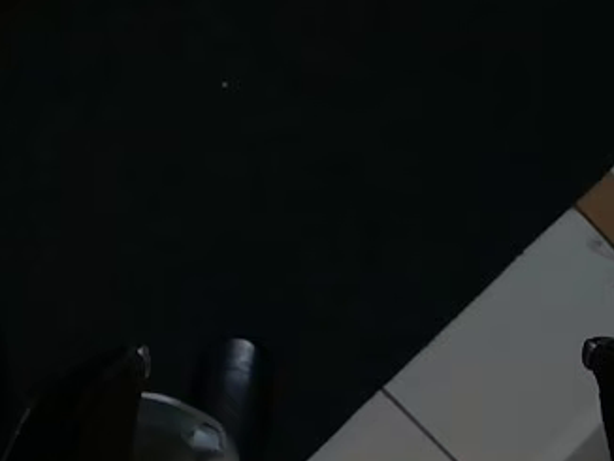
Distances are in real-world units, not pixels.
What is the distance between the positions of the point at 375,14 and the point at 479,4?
96 millimetres

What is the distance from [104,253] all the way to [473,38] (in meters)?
0.39

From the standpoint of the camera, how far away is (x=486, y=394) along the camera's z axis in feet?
2.25

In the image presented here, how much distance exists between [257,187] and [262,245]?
53 millimetres

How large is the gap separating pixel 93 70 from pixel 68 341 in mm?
244

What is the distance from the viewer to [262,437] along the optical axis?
67.6 centimetres

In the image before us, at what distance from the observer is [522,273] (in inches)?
27.29

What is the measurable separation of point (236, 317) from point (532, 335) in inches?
10.51

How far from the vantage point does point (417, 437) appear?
2.236 ft

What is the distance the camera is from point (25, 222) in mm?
680

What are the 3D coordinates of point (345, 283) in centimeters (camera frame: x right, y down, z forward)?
(3.4, 4.7, 68.6)

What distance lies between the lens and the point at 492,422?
68.6 centimetres

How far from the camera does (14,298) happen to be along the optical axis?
0.68m

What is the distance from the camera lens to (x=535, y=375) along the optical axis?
689 mm

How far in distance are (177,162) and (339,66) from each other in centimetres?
17.0

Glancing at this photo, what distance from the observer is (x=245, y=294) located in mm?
683

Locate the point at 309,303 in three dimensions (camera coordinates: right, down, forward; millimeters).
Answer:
(2, 65, 685)

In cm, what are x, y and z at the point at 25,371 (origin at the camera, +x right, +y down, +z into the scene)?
(-25.0, 12.5, 67.3)
